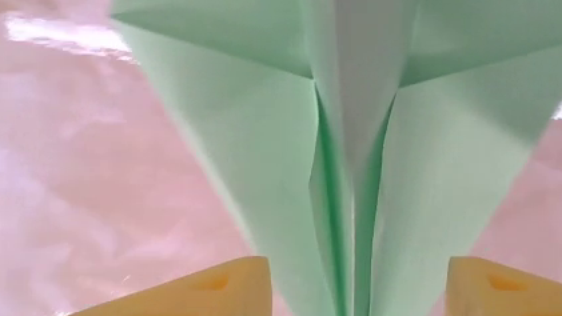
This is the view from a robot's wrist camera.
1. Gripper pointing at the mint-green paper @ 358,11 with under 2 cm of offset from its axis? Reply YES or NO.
NO.
